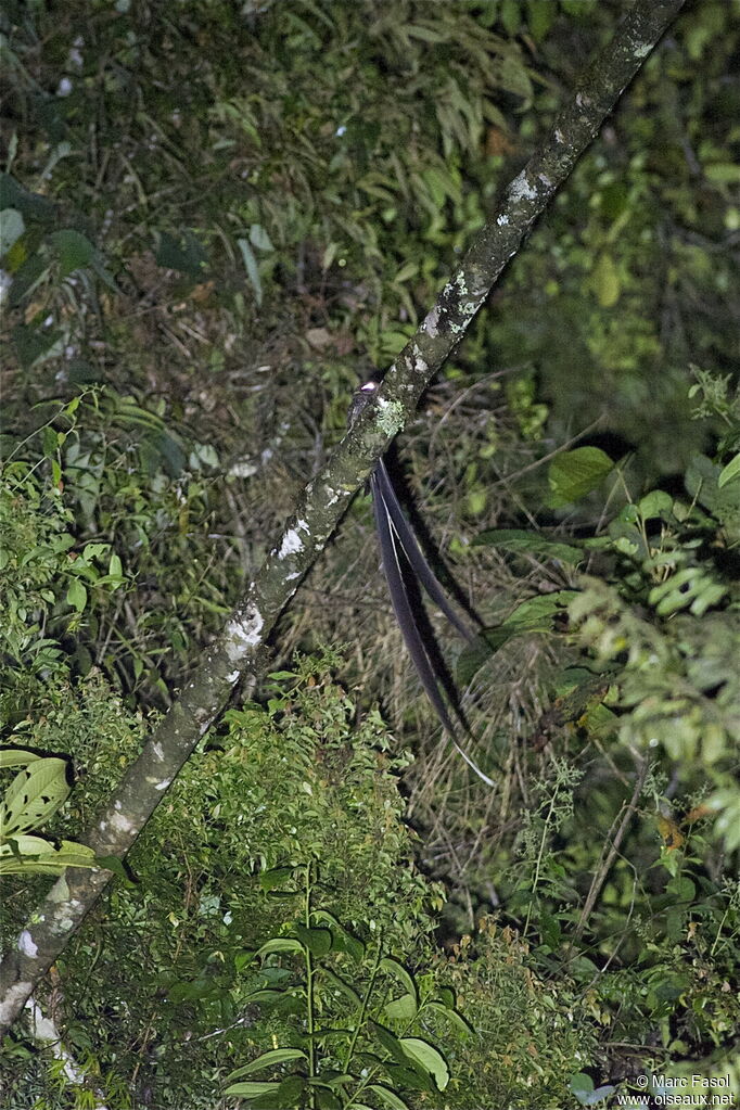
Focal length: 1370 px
[request] From the camera, how far is the spot at (285, 317)? (Unit: m) Use a full sentence.
[reply] Relative to the camera, the spot at (285, 317) sits at a depth of 2.89 m.
[request] Give me the range from the camera to the spot at (321, 38). (Unit: m) Use a full sentence.
[reply] The camera's distance to the spot at (321, 38) comes out to 2.96 m.
[request] How far is the broad green leaf at (512, 627) from the spot at (321, 38)? (Unit: m) Reply in plain English.
[reply] Straight-line distance, the broad green leaf at (512, 627) to the spot at (321, 38): 1.44 m.
[request] What depth does the camera see the spot at (126, 927) at? (Unit: m) Use a full sentence.
[reply] The range from the camera to the spot at (126, 927) is 2.02 m.
